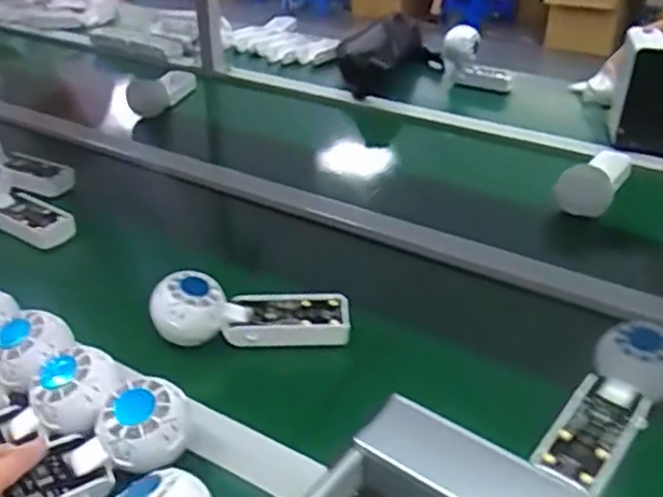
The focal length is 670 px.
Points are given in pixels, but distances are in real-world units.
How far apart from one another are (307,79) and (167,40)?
1.009 feet

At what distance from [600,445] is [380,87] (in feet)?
2.907

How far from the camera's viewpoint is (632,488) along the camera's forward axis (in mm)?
445

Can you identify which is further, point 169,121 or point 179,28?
point 179,28

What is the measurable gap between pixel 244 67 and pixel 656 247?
0.804 meters

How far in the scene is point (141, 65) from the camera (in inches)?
56.76

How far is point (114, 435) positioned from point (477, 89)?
95.6 cm

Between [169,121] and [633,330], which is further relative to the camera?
[169,121]

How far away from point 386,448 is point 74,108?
4.235 ft

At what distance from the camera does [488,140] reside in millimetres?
1078

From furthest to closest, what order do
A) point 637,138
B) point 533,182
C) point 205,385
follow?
point 533,182
point 637,138
point 205,385

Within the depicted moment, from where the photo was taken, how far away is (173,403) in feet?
1.516

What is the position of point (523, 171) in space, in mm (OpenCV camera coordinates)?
(321, -128, 1120)

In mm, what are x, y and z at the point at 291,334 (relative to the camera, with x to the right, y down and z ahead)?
(-36, 75, 595)

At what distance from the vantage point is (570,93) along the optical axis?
46.74 inches

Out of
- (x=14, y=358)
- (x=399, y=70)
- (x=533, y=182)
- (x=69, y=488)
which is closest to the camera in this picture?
(x=69, y=488)

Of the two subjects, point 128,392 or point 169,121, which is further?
point 169,121

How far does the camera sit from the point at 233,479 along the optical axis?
1.582 feet

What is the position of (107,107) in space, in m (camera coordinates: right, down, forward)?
(-0.547, -0.345, 1.648)

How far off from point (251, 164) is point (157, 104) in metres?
0.201

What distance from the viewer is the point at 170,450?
459 mm

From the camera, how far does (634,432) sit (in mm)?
485

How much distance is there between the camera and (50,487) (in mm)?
430
